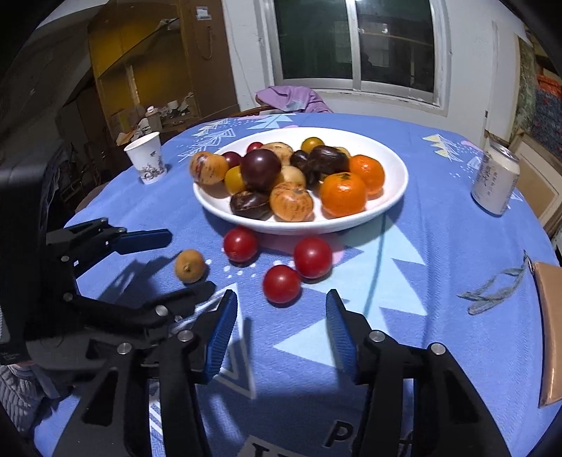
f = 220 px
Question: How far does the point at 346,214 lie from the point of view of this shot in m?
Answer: 0.181 m

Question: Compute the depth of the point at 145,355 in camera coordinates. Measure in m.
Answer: 0.063 m

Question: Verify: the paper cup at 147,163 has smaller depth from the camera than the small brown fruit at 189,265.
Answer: no

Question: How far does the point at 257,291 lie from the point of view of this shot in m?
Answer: 0.164 m

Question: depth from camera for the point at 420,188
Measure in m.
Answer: 0.239 m

